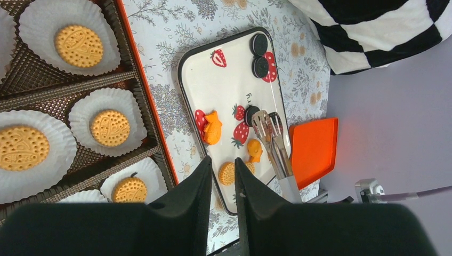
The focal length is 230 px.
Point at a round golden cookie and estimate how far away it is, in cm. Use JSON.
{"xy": [24, 142], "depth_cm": 24.0}
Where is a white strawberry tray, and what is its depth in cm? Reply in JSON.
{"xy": [222, 88], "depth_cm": 44.5}
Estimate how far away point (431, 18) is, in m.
0.511
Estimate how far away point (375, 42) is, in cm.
55.9
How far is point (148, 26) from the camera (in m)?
0.334
